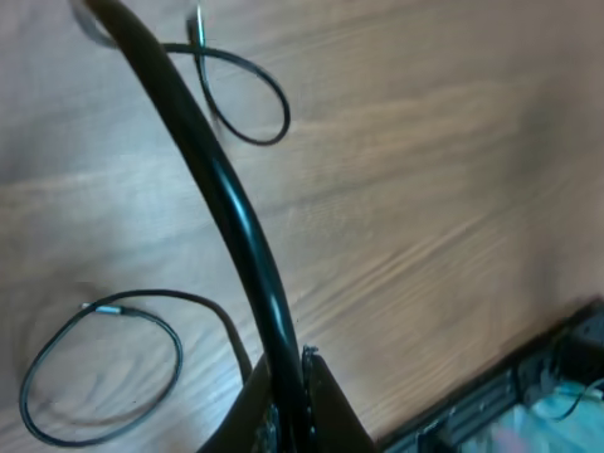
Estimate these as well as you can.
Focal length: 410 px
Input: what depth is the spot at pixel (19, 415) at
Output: Approx. 308mm.
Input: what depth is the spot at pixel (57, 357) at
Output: Approx. 318mm.
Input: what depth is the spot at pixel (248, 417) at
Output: Approx. 63mm.
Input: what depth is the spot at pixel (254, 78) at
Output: Approx. 378mm.
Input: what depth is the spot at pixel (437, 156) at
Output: Approx. 486mm.
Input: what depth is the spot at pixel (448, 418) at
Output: Approx. 501mm.
